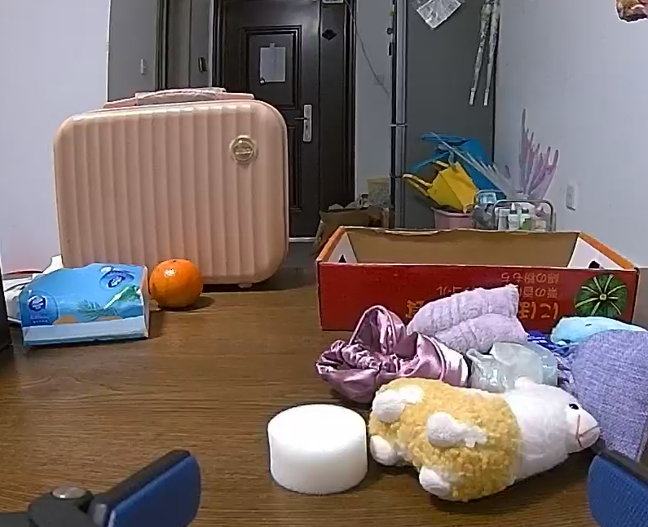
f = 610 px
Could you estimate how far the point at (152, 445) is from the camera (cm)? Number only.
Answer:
39.9
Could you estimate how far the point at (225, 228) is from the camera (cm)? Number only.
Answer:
76.6
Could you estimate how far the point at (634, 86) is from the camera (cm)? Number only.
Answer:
156.6
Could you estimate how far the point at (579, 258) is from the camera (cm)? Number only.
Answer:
76.5
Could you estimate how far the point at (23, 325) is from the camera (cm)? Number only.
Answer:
57.4
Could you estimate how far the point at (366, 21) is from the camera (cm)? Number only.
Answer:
485.3
